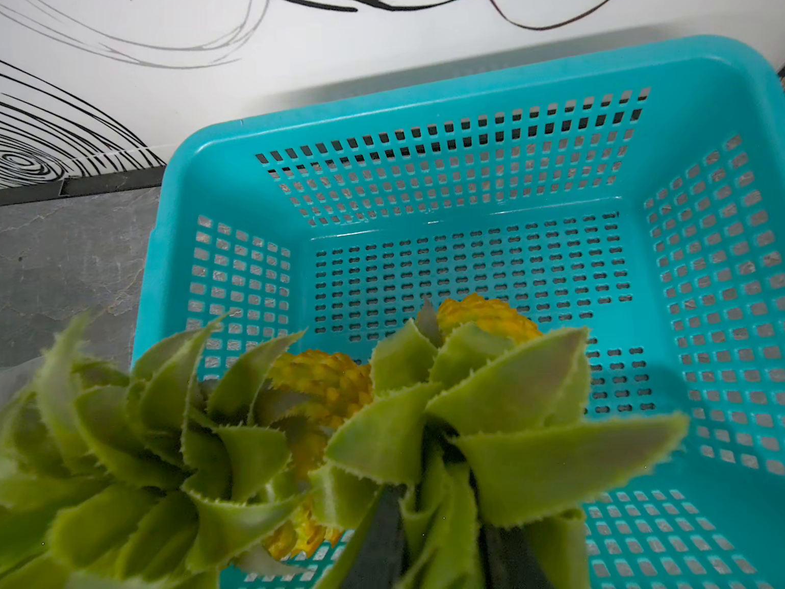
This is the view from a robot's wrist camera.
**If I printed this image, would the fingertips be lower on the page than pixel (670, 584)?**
no

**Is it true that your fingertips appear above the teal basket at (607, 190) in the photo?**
no

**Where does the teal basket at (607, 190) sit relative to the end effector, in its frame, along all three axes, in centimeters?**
12.7 right, 2.8 up, 20.7 forward

